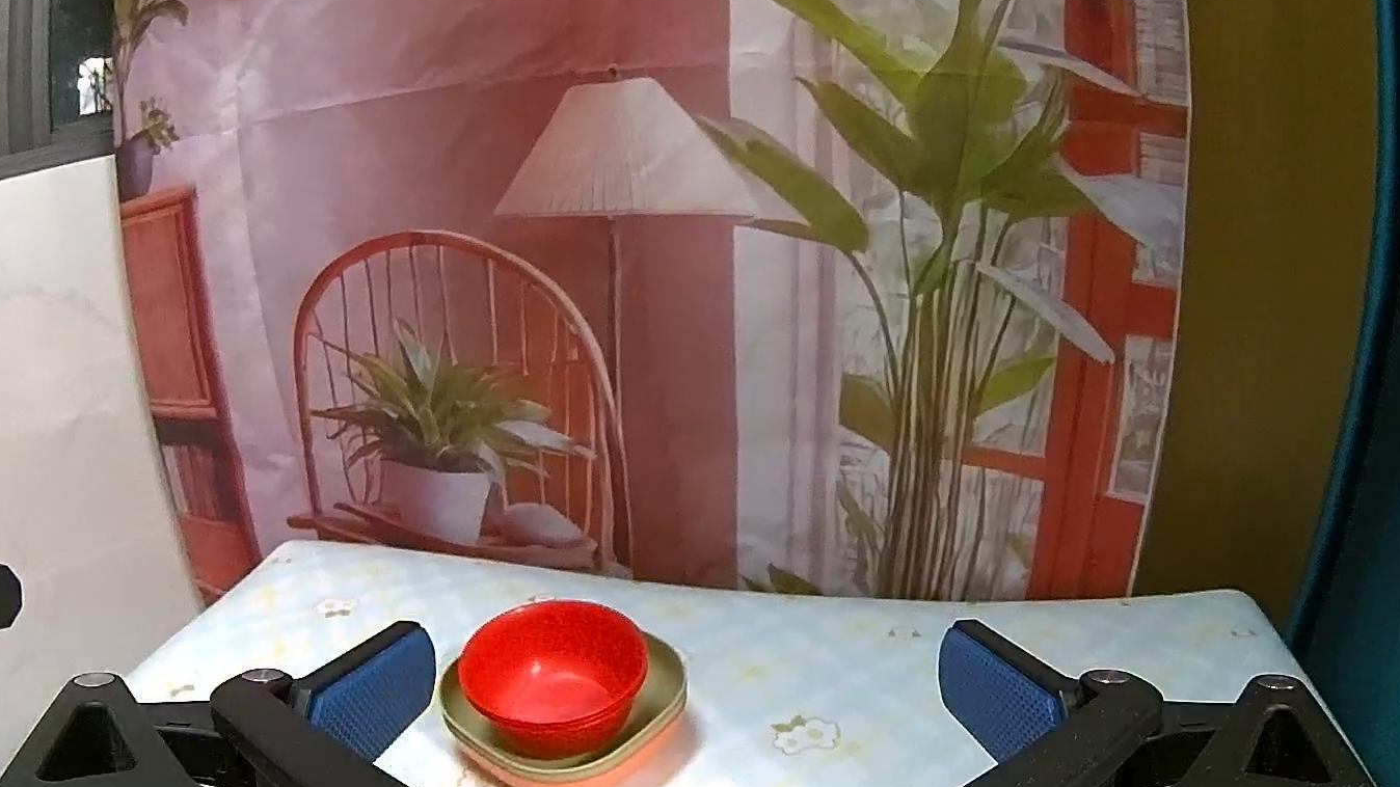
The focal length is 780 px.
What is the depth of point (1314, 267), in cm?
54.7
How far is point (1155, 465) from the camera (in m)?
0.620
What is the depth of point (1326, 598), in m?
0.550
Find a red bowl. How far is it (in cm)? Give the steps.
Pixel: (554, 672)
Edges: (459, 678), (644, 678)
Size in pixels = 644 - 459 = 185 px
True size ≈ 11.8 cm
Distance from the camera = focal length * true size / size in pixels = 780 * 11.8 / 185 = 49.8 cm
